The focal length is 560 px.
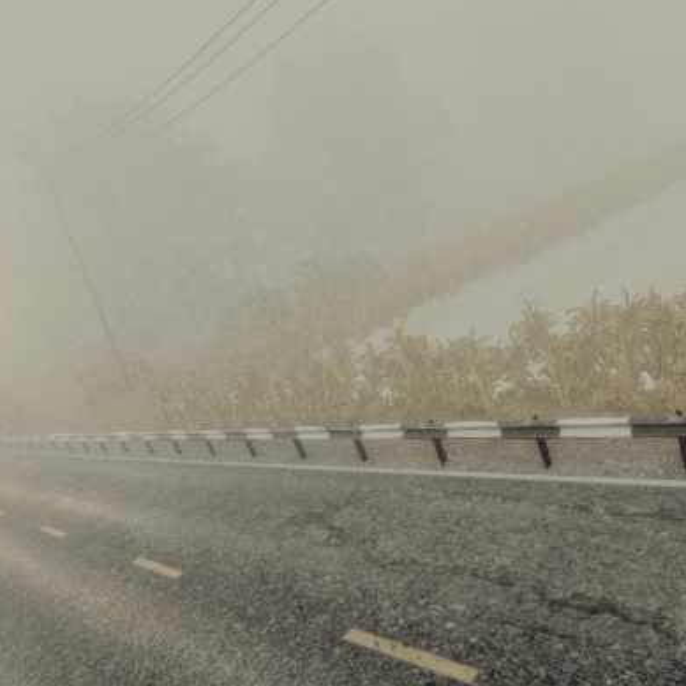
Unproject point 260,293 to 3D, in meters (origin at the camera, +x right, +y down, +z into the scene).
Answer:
(-4.43, -2.46, 30.74)

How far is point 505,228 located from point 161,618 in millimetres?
24516

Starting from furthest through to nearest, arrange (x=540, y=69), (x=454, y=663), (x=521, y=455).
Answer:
(x=540, y=69)
(x=521, y=455)
(x=454, y=663)

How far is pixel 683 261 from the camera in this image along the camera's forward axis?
63.3 feet

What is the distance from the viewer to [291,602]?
730 cm

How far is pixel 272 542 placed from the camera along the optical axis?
9.14 m

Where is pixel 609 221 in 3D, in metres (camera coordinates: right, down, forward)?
(13.38, -5.93, 29.04)

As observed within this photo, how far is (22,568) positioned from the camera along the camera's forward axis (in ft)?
40.6

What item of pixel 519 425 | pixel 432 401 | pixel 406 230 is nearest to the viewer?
pixel 519 425

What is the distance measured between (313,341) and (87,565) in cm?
1494

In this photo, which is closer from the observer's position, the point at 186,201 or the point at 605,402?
the point at 605,402

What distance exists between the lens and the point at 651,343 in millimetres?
10804

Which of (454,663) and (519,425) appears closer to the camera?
(454,663)

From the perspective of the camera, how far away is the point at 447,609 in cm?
608
